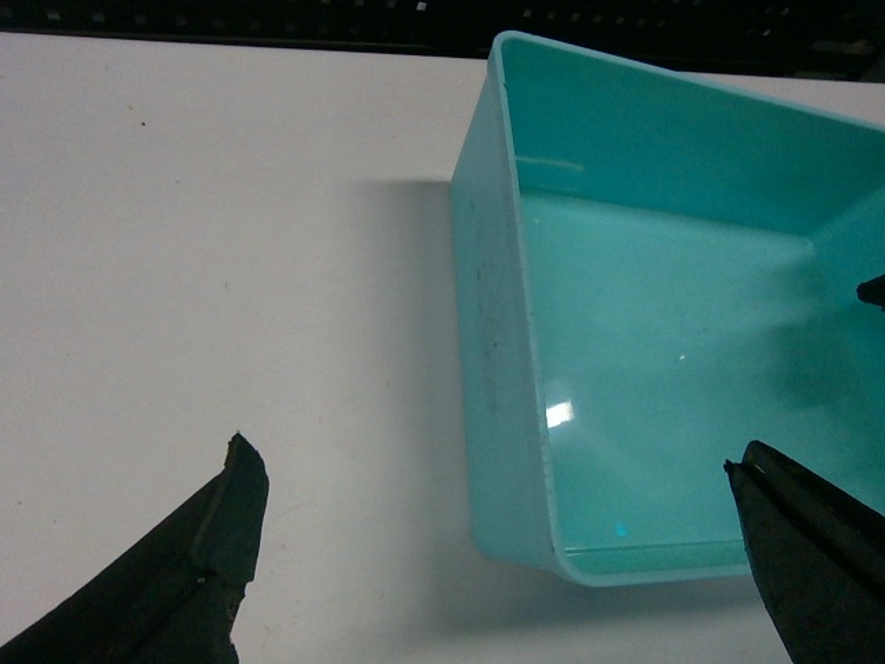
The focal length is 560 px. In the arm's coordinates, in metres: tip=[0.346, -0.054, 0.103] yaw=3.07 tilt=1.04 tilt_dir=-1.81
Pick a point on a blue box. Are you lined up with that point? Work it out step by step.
Blue box: pixel (665, 320)
Going straight down, the gripper lands at: (376, 573)
Error right in the image ≈ 0.176 m
Error up in the image ≈ 0.150 m
Image right, in the arm's axes = (cos(yaw), sin(yaw)) = (cos(3.07), sin(3.07)) = (-0.997, 0.072)
Image up, in the arm's axes = (-sin(yaw), cos(yaw)) = (-0.072, -0.997)
Move = error right * image right + error up * image up = 0.176 * (-0.997, 0.072) + 0.150 * (-0.072, -0.997) = (-0.186, -0.137) m
Target = tip + move = (0.346, -0.054) + (-0.186, -0.137) = (0.160, -0.191) m
Distance to move = sqrt((-0.186)^2 + (-0.137)^2) = 0.231 m
Lined up (within 0.02 m)? 0.231 >= 0.02, so no
